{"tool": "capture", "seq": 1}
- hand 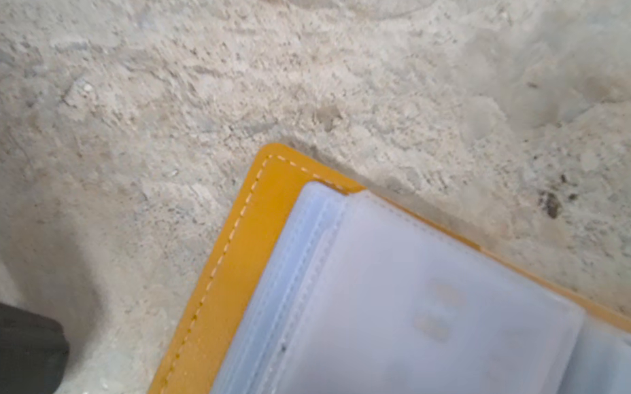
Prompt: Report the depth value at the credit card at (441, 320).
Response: About 96 mm.

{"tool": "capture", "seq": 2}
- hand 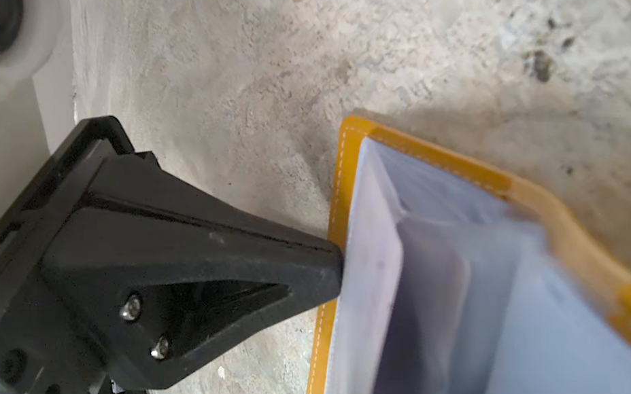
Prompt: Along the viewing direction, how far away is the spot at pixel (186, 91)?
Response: About 246 mm.

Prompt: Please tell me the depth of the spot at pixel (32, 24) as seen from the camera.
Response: About 103 mm.

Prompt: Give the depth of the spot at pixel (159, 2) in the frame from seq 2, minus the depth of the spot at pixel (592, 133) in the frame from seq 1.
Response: 143 mm.

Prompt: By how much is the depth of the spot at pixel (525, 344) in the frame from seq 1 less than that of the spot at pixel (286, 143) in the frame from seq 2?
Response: 73 mm.

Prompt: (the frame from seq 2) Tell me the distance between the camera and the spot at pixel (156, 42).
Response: About 278 mm.

